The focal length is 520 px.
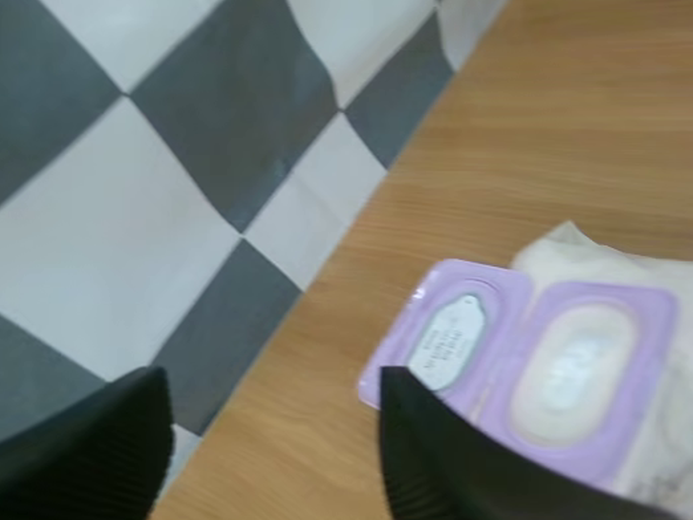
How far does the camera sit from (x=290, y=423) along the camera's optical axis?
0.40 metres

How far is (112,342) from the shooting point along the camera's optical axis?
1.181 feet

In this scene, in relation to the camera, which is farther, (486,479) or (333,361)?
(333,361)

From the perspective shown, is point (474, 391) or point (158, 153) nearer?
point (474, 391)

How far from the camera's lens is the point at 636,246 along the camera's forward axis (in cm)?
36.1

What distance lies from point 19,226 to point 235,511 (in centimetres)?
24.9

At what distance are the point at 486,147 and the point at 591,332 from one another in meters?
0.28

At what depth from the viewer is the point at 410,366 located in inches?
11.79

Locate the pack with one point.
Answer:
(688,389)

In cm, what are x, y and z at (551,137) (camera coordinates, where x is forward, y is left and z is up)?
(46.5, -18.0, 10.8)

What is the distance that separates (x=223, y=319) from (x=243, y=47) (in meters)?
0.21

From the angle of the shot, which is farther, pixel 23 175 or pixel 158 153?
pixel 158 153

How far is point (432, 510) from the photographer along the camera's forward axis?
76mm

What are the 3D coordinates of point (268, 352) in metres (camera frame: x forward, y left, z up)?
(0.463, 0.071, -0.084)

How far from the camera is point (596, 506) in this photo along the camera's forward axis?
60 mm

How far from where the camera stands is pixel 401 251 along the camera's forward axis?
46.5 centimetres

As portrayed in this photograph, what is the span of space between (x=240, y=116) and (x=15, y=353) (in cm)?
22.9

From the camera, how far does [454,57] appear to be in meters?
0.59
